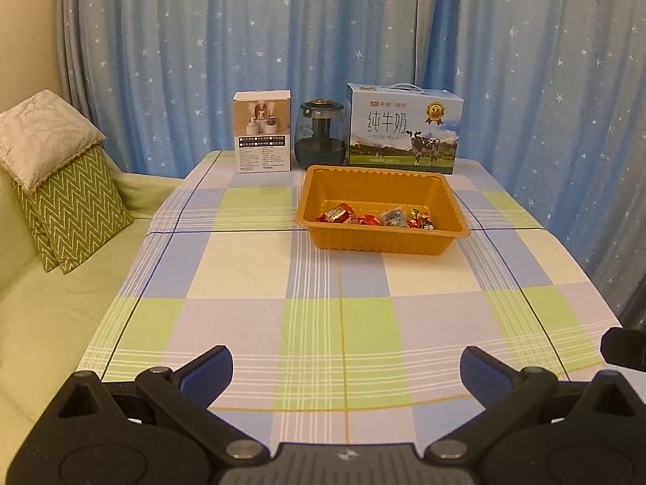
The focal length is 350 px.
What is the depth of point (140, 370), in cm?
35.7
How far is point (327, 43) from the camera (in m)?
0.91
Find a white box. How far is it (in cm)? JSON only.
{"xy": [261, 114], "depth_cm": 72.8}
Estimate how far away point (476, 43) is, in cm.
79.7
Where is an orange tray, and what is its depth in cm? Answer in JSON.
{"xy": [370, 190], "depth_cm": 68.5}
